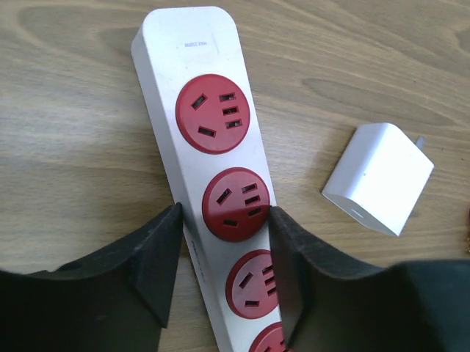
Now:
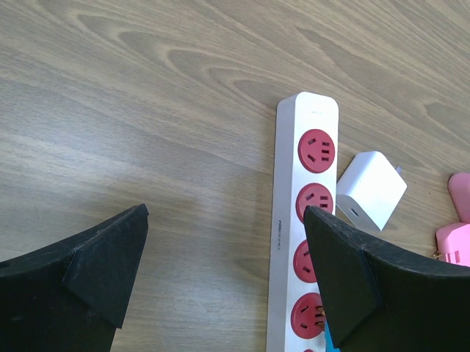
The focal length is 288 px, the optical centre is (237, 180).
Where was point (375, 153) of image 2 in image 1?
[386, 126]
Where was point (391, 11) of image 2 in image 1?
out of view
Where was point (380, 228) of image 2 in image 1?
[396, 231]
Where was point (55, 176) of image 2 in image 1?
out of view
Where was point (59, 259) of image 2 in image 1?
on the gripper
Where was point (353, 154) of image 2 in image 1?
[353, 126]
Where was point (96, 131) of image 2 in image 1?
out of view
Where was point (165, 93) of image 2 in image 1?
[30, 87]
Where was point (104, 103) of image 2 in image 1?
out of view
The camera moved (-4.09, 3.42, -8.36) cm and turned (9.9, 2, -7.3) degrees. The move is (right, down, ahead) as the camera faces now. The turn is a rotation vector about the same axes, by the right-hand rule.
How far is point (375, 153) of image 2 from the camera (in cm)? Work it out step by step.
Match in image 1: (386, 126)
Lens distortion: small
Without the rotation = (386, 126) rotated by (-9.9, -2, 7.3) degrees = (374, 195)
Shift in y = 195 - 153 = 42 px
Pixels from centre = 195 - 180 = 15 px
Depth = (focal length · move down - pixels from centre · move ahead) / shift = (288 · 3.42 - 15 · (-8.36)) / 42 = (984.96 - (-125.4)) / 42 = 1110.36 / 42 = 26.4 cm
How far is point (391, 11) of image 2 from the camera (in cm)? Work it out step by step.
Match in image 1: out of view, so can't triangulate
Depth by eye ≈ 31.8 cm
